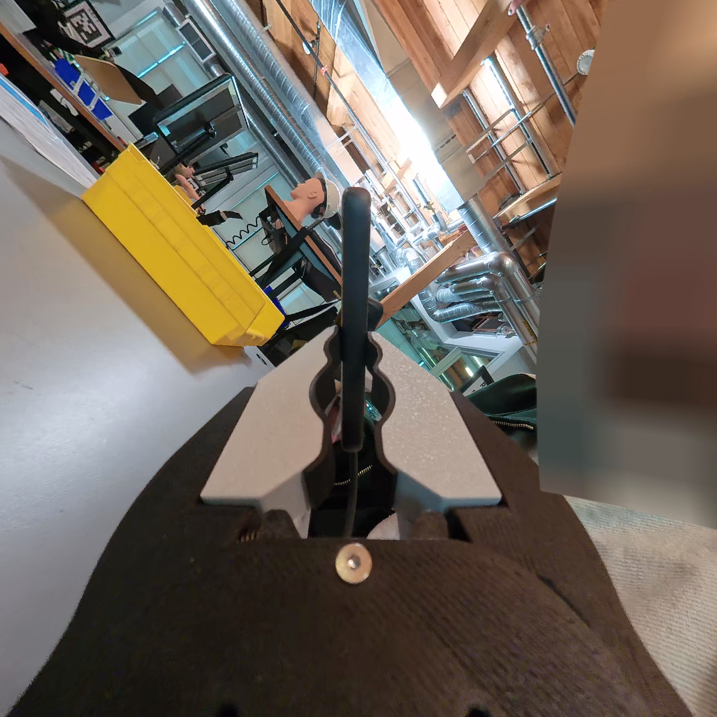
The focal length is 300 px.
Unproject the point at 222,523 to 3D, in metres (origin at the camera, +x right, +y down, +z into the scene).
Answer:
(-0.027, 0.033, 0.059)

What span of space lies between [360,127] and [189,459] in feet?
15.42

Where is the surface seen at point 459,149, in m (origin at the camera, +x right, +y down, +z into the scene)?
(0.863, -1.789, 2.570)

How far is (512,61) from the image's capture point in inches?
93.74

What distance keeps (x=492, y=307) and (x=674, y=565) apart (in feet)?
11.95

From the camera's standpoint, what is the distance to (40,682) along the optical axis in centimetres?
4.2

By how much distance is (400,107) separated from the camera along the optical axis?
2444 millimetres

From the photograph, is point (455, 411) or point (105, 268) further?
point (105, 268)

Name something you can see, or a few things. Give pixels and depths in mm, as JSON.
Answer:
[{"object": "grey table", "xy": [77, 388], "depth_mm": 166}, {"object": "slim black USB hub", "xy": [355, 271], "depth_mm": 122}, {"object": "yellow bin", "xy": [174, 248], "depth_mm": 418}]

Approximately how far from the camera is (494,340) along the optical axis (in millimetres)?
3808

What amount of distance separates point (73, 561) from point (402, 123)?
3.24 metres

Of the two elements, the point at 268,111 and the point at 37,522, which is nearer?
the point at 37,522

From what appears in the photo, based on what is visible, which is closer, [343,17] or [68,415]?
[68,415]

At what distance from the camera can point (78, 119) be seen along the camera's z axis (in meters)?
1.95

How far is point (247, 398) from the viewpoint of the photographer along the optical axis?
0.296ft

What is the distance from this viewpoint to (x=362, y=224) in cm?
11.5

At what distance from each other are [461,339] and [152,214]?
452.5 centimetres

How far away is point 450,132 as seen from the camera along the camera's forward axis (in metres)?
2.54
